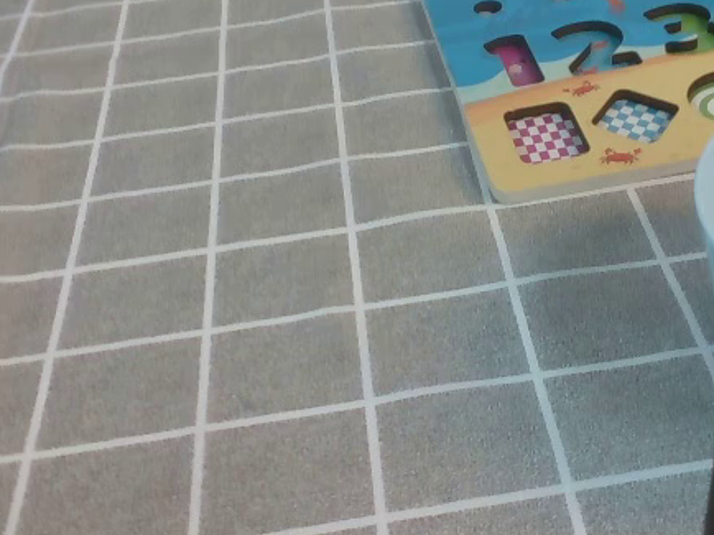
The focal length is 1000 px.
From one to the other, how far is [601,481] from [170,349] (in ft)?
0.457

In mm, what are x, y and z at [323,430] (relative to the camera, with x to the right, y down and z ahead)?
(-9, 46, 283)

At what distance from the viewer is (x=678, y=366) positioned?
27.8cm

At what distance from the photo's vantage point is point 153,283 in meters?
0.342

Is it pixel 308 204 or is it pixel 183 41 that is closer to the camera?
pixel 308 204

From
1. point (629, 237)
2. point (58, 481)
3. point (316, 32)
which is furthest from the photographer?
point (316, 32)

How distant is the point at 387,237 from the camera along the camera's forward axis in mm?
340

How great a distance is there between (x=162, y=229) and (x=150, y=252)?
0.012 meters

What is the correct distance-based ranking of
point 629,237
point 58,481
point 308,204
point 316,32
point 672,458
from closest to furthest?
1. point 672,458
2. point 58,481
3. point 629,237
4. point 308,204
5. point 316,32

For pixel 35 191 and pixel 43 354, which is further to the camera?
pixel 35 191

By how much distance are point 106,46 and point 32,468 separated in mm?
245

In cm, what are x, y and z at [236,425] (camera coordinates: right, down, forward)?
(-3.4, 4.5, 29.0)

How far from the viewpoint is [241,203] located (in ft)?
1.208

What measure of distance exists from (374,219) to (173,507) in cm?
12.4

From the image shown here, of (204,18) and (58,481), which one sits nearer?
(58,481)

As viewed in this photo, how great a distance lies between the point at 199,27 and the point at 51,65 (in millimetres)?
69

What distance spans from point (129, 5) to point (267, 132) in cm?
15.0

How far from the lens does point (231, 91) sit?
1.407ft

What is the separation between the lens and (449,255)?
1.076ft

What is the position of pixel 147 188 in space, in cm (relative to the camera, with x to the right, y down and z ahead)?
(-7.9, -3.0, 38.5)

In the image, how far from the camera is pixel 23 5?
0.521 metres

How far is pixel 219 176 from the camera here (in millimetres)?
383

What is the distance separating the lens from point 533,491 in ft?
0.837
